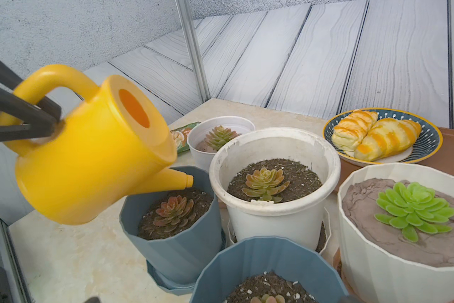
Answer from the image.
Euclidean distance, fingertips → the yellow watering can?
A) 0.050 m
B) 0.090 m
C) 0.160 m
D) 0.028 m
=> C
Along the approach direction, how far is the spout past the fingertips?
A) 0.372 m
B) 0.190 m
C) 1.434 m
D) 0.731 m
=> B
Would lining up on the spout mean heading right?
A) Yes
B) No
=> B
